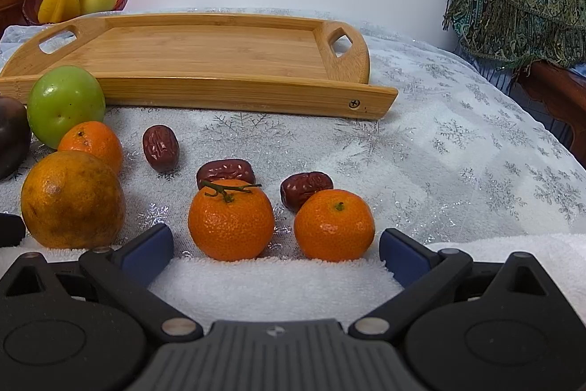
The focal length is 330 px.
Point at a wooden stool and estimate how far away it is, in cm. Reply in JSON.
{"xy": [548, 84], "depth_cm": 48.5}
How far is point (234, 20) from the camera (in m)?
0.438
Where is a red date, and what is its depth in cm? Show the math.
Position in the image: (296, 188)
Edge pixels: (281, 201), (324, 173)
Size in pixels = sqrt((324 - 281)**2 + (201 - 173)**2) = 51 px
Physical size ~ 2.7 cm
Depth = focal length * physical size / size in pixels = 330 * 2.7 / 51 = 17.5 cm
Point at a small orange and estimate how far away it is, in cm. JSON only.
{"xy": [333, 226], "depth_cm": 13.8}
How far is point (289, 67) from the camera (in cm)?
30.5
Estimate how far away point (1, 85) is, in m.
0.222
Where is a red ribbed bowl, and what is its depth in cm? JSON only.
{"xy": [33, 0], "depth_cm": 45.8}
